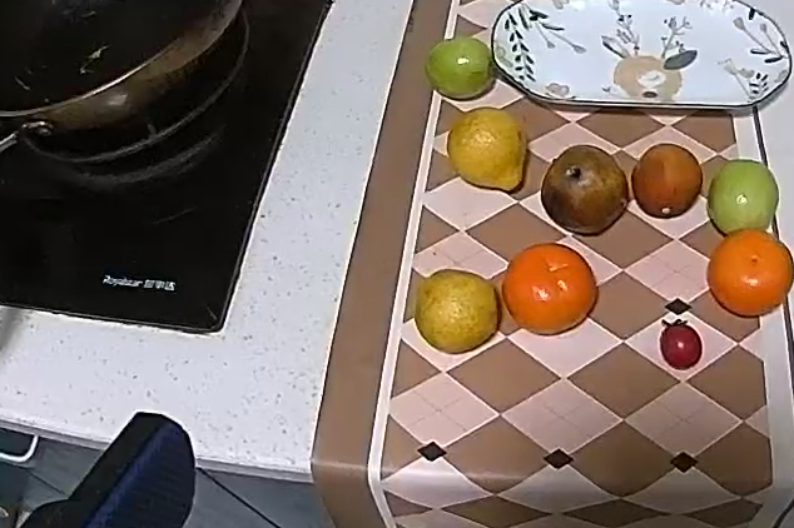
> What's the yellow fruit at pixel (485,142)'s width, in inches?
I'd estimate 2.4 in.
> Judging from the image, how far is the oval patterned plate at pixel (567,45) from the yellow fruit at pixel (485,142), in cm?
Straight line: 17.8 cm.
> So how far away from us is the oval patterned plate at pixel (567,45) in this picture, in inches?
Close to 28.0 in.
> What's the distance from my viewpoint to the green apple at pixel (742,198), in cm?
I'd estimate 55.8 cm.
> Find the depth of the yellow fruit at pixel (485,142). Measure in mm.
Somewhere near 585 mm.
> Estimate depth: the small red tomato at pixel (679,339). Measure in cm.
Roughly 50.9 cm.
